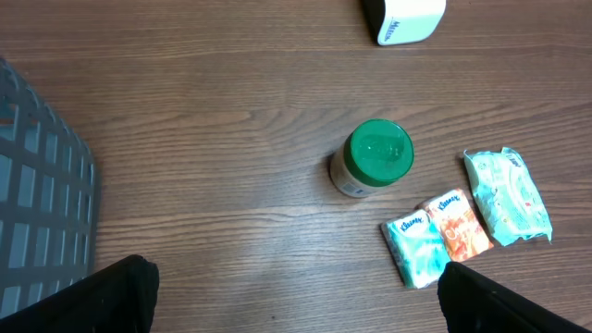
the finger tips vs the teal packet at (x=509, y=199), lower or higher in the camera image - Lower.
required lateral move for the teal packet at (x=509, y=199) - Right.
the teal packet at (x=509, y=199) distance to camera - 14 inches.
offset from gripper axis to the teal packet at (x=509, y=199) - Right: 10 inches / down: 5 inches.
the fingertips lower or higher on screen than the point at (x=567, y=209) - Lower.
